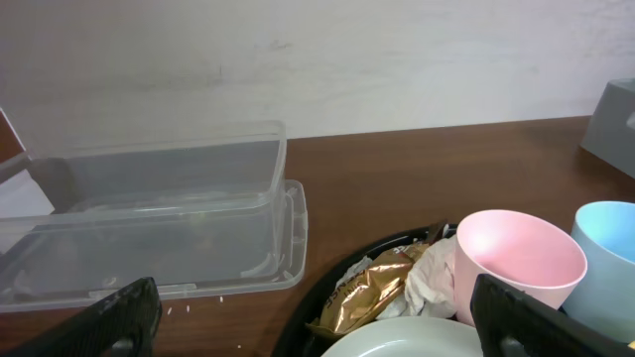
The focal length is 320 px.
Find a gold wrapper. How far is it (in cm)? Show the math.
Pixel: (358, 300)
Endpoints: (316, 332), (423, 251)
Apparent span = sqrt((423 - 316)^2 + (332 - 251)^2) = 134 px
Real span ≈ 10.9 cm
Depth = focal length * real span / apparent span = 320 * 10.9 / 134 = 26.0 cm
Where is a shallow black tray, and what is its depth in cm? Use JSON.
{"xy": [305, 340], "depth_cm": 25.4}
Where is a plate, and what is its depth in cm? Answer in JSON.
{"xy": [402, 336], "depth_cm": 23.8}
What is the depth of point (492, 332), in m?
0.085
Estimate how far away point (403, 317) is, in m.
0.244
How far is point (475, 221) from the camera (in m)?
0.244
